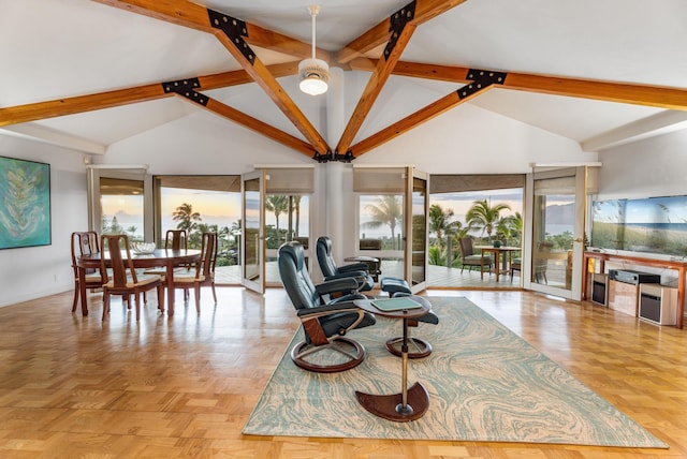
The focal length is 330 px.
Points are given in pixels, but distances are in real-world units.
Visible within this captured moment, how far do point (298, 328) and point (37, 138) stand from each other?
15.8ft

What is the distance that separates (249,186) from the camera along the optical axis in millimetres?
5875

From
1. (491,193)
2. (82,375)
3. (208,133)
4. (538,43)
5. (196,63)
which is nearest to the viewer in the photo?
(82,375)

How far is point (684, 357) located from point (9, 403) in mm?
5574

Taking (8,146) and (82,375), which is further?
(8,146)

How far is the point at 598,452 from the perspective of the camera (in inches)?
72.9

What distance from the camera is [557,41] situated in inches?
123

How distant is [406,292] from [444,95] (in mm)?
3165

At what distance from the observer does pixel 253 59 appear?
3381mm

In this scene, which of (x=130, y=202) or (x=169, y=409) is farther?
(x=130, y=202)

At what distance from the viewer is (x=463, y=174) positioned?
19.2 ft

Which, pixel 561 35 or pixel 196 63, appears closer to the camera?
pixel 561 35

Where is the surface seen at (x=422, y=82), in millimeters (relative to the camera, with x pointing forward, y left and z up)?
(5203, -1236, 2312)

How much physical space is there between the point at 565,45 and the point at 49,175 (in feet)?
23.8

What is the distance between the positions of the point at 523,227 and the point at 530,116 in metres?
1.92

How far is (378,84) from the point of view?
3805 millimetres

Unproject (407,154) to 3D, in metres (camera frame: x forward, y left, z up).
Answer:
(5.87, -1.13, 1.32)

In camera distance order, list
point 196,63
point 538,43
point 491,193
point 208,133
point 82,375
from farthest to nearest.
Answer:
point 491,193 > point 208,133 > point 196,63 > point 538,43 > point 82,375

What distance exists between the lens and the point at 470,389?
2.47 meters

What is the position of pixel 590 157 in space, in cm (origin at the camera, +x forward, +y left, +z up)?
(552, -411, 120)

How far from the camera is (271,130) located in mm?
5441

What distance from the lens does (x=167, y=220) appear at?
8852 mm

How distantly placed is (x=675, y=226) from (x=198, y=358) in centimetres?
580
